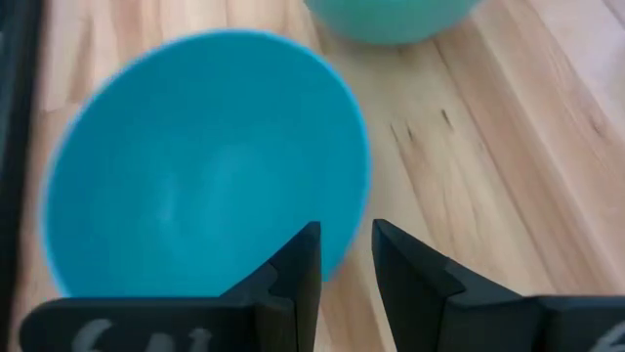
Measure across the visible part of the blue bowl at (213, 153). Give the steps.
Physical size ≈ 14.4 cm
Edge pixels: (53, 164), (370, 161)
Apparent size = sqrt((370 - 53)^2 + (164 - 161)^2) = 317 px
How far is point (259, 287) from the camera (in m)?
0.061
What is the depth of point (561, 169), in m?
0.191
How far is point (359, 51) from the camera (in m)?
0.240
